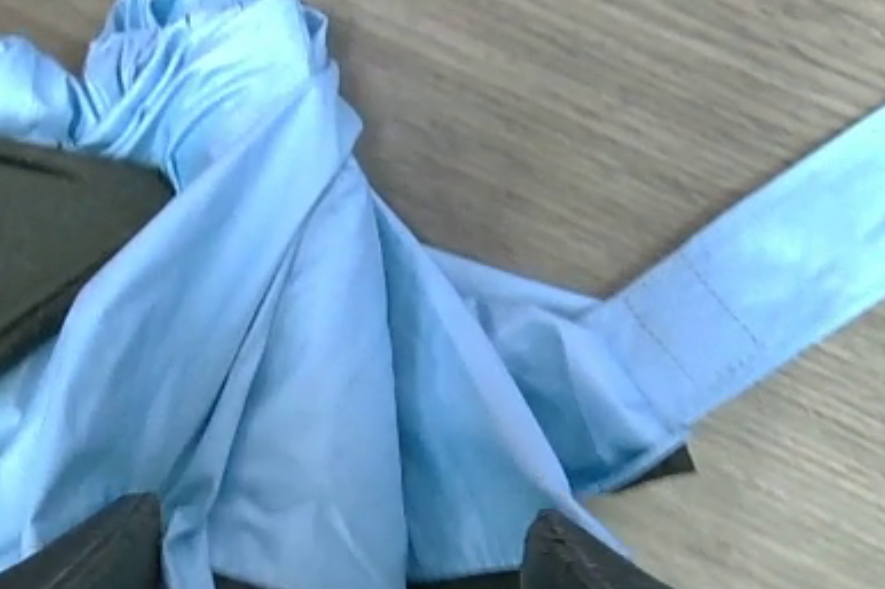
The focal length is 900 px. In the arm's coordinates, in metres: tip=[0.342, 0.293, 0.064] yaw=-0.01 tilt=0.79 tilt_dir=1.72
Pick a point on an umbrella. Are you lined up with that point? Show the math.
Umbrella: at (351, 406)
Spot straight below the gripper: (339, 518)
Gap right in the picture ~ 0.002 m
Gap up in the picture ~ 0.019 m
Picture right, in the arm's axes = (cos(yaw), sin(yaw)) = (cos(-0.01), sin(-0.01)) = (1.000, -0.010)
Picture up, in the arm's axes = (-sin(yaw), cos(yaw)) = (0.010, 1.000)
Move = gap right * picture right + gap up * picture up = 0.002 * (1.000, -0.010) + 0.019 * (0.010, 1.000) = (0.002, 0.019) m
Goal = tip + move = (0.342, 0.293) + (0.002, 0.019) = (0.344, 0.312) m
Length of the move = sqrt(0.002**2 + 0.019**2) = 0.019 m
Lined up (within 0.02 m)? 0.019 < 0.02, so yes
